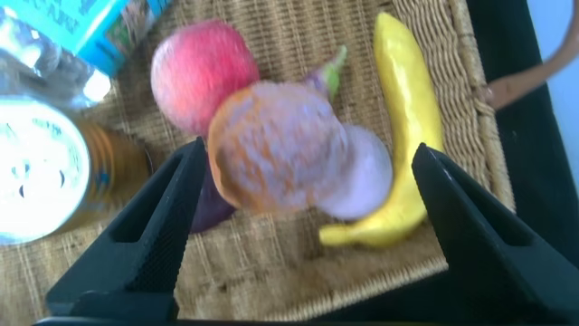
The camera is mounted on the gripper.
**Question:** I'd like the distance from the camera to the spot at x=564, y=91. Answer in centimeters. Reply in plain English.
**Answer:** Measured from the camera, the spot at x=564, y=91 is 27.6 cm away.

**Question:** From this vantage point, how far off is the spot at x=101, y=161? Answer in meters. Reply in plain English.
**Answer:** Measured from the camera, the spot at x=101, y=161 is 0.136 m away.

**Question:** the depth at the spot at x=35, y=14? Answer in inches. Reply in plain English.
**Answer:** The spot at x=35, y=14 has a depth from the camera of 6.1 in.

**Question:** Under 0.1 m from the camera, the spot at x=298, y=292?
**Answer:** no

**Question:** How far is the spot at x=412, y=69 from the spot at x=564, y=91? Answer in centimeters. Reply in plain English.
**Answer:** The estimated distance from the spot at x=564, y=91 to the spot at x=412, y=69 is 18.4 cm.

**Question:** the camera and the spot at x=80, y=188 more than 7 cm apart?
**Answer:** yes

